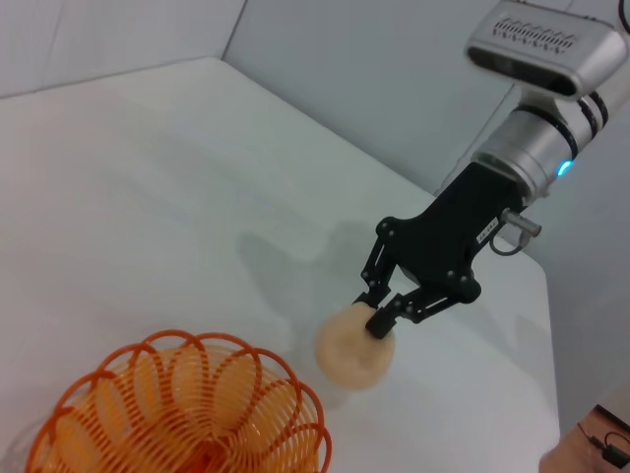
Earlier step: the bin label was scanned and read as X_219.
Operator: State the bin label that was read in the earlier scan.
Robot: The bin label was read as X_219.
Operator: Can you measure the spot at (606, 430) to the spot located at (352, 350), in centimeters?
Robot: 171.0
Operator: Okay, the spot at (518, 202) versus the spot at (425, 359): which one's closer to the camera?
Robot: spot at (518, 202)
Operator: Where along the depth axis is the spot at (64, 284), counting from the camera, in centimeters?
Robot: 40.3
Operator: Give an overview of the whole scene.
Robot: A robot arm with a black gripper reaches in from the upper right and holds a small, pale, rounded item over or on a white table. An orange woven basket sits nearby at the bottom of the view. Part of another device with wires shows at the lower right edge.
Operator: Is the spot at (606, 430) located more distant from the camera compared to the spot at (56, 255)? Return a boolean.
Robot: True
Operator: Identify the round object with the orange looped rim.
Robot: It is a woven basket.
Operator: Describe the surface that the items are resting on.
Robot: They are on a plain white tabletop with a rounded corner.
